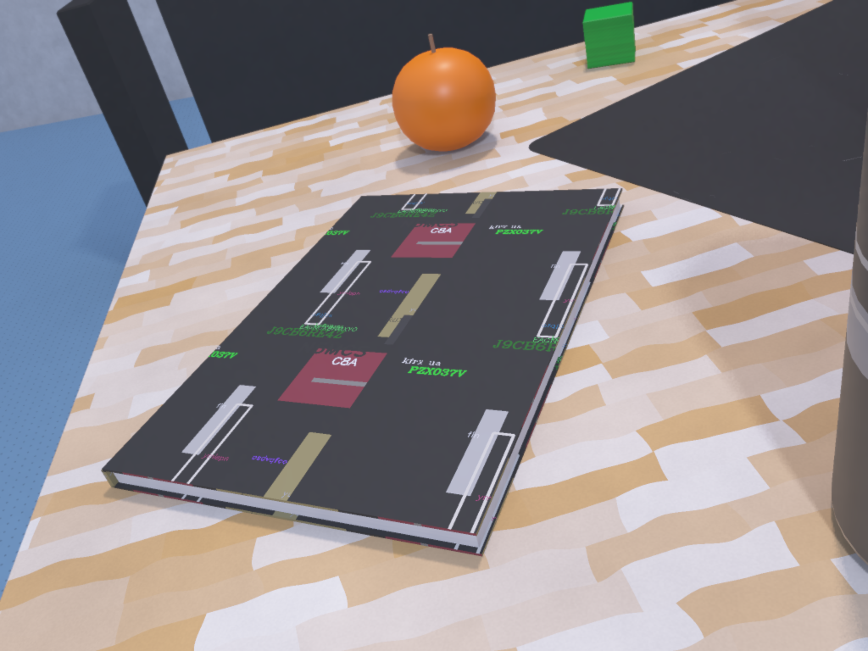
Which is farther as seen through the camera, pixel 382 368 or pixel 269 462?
pixel 382 368

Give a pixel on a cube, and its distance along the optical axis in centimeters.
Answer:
(609, 36), 52.4 centimeters

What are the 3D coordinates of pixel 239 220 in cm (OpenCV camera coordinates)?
(-11.4, -6.1, 45.0)

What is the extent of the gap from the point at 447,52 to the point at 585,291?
203mm

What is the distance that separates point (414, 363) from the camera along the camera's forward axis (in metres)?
0.28

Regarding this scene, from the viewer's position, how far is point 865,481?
0.17 m

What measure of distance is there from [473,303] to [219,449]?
110 millimetres

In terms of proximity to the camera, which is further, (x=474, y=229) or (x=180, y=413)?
(x=474, y=229)

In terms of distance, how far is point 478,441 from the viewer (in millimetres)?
237

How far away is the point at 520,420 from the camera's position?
0.24 meters

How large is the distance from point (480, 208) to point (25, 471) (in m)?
1.49

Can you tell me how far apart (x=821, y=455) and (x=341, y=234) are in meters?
0.24

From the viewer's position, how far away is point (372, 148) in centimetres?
50.2

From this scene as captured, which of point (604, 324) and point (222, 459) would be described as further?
point (604, 324)

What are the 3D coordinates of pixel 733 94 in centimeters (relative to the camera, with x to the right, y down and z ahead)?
(17.3, -13.3, 44.4)

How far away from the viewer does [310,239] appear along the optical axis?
408 millimetres

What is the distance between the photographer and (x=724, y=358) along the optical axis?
10.20 inches

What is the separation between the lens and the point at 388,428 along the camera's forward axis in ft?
0.83
